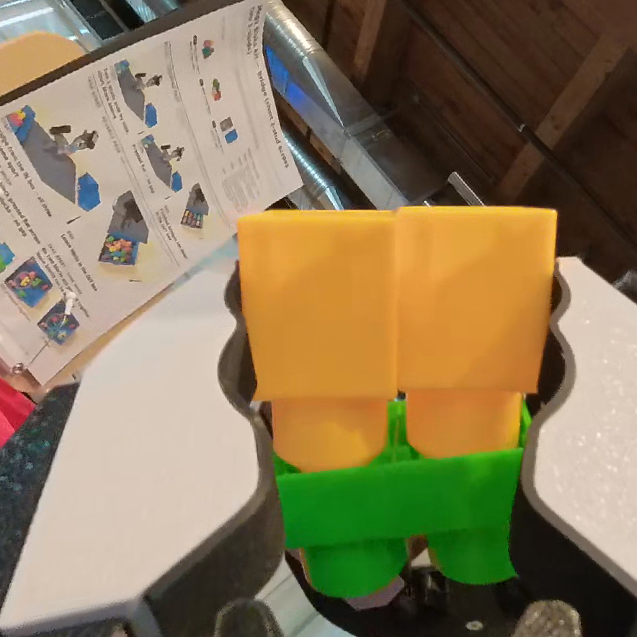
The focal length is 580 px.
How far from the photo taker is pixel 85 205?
0.652 metres

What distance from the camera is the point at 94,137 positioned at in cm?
62.7

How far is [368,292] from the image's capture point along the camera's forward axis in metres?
0.117

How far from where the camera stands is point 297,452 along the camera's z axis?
0.133 meters

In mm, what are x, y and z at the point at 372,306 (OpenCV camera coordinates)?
(12, -3, 117)

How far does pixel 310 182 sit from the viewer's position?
4237mm

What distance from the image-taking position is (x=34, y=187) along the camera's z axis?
0.603 meters

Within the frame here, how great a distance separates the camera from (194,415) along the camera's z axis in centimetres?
8.7

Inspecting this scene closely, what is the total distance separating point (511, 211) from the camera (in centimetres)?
10.9

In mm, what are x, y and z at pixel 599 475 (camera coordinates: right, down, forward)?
(36, 20, 70)

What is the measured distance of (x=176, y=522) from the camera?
7.2 centimetres

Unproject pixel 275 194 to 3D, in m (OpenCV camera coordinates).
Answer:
(-0.053, -0.184, 0.863)
